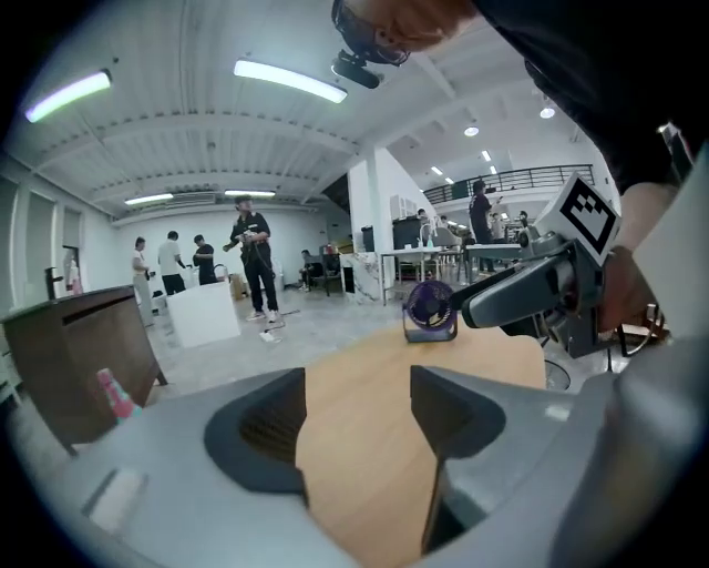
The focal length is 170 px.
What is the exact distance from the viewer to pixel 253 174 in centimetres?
283.3

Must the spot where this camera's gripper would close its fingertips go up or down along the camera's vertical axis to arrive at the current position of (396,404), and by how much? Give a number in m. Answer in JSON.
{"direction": "down", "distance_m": 0.170}

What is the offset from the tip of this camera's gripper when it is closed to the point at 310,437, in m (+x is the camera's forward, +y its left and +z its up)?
(0.113, 0.087, -0.203)

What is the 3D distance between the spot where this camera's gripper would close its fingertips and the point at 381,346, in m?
0.40

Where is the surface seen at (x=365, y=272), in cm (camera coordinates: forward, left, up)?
(264.0, -12.7, 23.1)

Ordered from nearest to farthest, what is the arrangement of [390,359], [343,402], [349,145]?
[343,402]
[390,359]
[349,145]

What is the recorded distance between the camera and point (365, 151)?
233.5 centimetres

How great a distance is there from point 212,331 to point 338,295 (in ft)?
7.33

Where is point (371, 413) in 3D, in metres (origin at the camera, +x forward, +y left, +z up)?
(0.266, -0.027, -0.233)

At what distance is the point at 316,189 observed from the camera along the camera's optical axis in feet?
12.56

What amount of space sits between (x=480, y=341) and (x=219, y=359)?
1.99 meters

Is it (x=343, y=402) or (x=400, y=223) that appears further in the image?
(x=400, y=223)

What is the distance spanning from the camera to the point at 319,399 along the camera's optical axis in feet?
1.02

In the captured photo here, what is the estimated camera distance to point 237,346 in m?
1.55

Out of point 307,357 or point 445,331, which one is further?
point 307,357

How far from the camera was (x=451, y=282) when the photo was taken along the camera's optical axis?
6.679 ft

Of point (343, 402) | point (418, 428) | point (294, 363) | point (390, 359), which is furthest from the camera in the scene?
point (294, 363)

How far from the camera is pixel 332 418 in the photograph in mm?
261

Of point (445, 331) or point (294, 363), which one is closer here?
point (445, 331)

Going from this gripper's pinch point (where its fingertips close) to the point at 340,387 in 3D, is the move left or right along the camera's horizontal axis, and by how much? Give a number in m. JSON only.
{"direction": "left", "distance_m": 0.045}

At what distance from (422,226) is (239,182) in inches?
152.62

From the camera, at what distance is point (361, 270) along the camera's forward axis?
8.532ft

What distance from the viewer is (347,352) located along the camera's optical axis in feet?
1.59

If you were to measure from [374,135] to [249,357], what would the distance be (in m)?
3.38

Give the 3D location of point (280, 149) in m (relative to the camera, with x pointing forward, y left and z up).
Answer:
(2.337, 1.355, 2.455)

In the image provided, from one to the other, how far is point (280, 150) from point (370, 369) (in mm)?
3605

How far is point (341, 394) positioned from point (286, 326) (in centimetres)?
190.4
